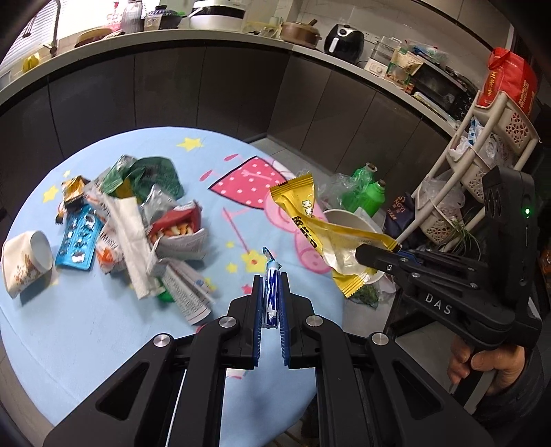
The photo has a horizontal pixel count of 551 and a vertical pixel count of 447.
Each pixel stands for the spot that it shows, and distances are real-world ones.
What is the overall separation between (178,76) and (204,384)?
1006 mm

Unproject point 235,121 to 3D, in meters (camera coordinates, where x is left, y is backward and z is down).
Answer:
(0.220, -1.186, -0.685)

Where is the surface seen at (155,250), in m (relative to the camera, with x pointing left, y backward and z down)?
(0.099, -0.164, 0.016)

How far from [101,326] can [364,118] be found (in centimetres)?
140.7

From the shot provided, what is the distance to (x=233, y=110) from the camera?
1.10 m

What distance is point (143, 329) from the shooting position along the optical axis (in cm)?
16.5

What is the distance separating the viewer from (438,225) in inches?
26.04

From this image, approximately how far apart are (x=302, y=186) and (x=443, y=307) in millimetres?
157

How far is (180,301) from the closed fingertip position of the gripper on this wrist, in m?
0.10

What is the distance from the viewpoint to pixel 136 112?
2.061 ft

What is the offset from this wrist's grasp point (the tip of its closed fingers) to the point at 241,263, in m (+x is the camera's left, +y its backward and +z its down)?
(0.033, -0.110, 0.002)

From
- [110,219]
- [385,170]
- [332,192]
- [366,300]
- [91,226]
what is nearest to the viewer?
[110,219]

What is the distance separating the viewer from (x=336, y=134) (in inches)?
48.73

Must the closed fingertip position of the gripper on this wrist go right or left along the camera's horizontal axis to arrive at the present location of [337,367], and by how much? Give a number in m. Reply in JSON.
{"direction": "right", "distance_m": 0.020}

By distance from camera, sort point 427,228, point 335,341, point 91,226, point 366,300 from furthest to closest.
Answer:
point 366,300 → point 427,228 → point 91,226 → point 335,341

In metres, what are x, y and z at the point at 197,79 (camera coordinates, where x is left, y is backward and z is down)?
(0.336, -0.746, -0.700)

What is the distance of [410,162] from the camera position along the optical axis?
1.03 meters

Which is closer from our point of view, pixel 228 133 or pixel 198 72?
pixel 198 72

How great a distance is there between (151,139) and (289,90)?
4.081 ft

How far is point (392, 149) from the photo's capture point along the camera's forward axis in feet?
3.46

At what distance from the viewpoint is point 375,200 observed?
0.92 metres

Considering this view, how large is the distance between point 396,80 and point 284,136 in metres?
0.93

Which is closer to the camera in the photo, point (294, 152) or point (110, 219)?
point (110, 219)

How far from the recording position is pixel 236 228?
26.8cm

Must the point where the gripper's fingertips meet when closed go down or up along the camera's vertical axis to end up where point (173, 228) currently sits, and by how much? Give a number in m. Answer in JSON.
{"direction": "up", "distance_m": 0.038}

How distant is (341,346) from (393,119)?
1.31 metres

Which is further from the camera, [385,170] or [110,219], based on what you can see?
[385,170]
